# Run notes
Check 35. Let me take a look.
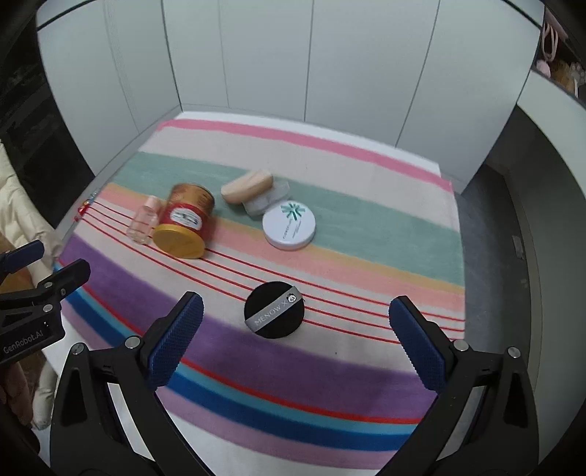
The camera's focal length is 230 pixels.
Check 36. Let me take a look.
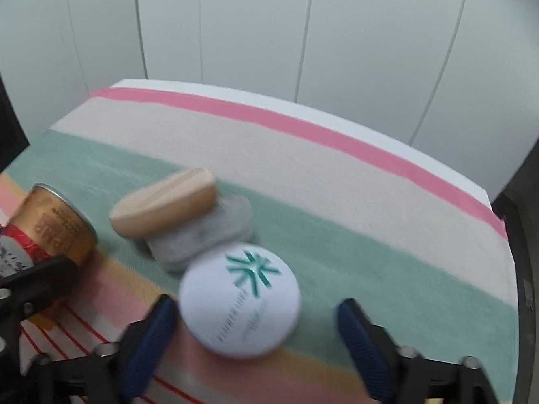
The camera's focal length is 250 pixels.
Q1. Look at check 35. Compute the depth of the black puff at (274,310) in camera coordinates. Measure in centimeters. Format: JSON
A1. {"result_cm": 18.8}

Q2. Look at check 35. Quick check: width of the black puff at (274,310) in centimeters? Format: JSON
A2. {"result_cm": 5.5}

